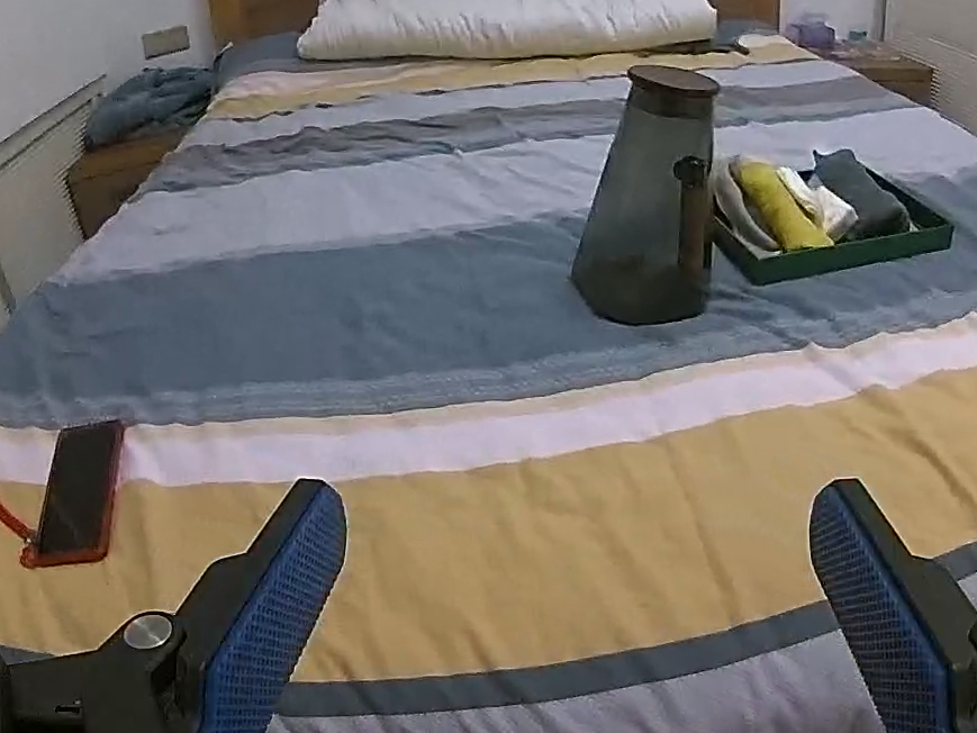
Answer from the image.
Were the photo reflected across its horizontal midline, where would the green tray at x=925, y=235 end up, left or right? right
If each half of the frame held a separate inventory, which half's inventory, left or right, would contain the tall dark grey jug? right
